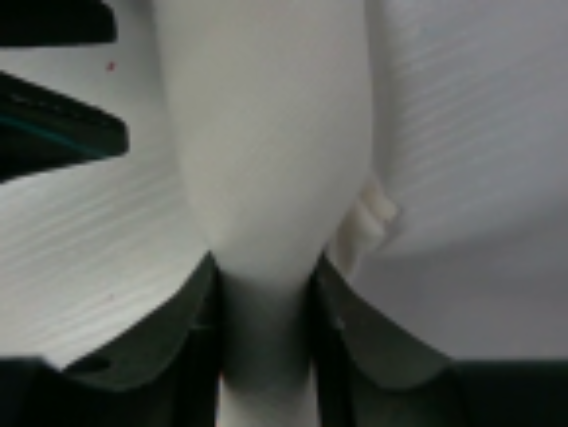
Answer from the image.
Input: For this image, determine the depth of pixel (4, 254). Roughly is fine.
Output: The depth is 21 cm.
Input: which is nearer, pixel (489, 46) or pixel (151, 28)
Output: That's pixel (489, 46).
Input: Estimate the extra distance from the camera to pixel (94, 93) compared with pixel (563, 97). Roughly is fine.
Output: by 5 cm
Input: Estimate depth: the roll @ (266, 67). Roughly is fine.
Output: Around 11 cm.
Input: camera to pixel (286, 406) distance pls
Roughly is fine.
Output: 13 cm from the camera.
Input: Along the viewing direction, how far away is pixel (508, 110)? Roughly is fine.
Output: It's 12 cm away.
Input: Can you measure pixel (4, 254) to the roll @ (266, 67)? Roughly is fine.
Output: roughly 15 cm
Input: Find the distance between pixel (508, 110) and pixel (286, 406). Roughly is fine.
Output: Around 9 cm, point to point.
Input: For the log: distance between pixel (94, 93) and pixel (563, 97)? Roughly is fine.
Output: Approximately 14 cm.
